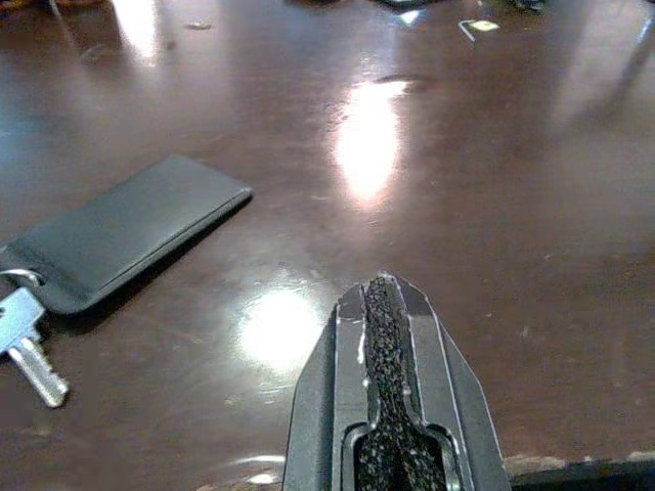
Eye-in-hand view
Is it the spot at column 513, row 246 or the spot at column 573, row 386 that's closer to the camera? The spot at column 573, row 386.
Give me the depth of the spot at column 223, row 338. 14.7 centimeters.
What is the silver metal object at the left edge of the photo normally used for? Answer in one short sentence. It is used to open and close a lock.
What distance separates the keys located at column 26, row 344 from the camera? 14.3 centimeters.
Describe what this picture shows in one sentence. A gripper with dark, rough-textured padding points over a shiny dark brown tabletop, with a metal key attached to a flat black fob on the left.
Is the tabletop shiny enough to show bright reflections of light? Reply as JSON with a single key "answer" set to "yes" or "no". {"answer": "yes"}
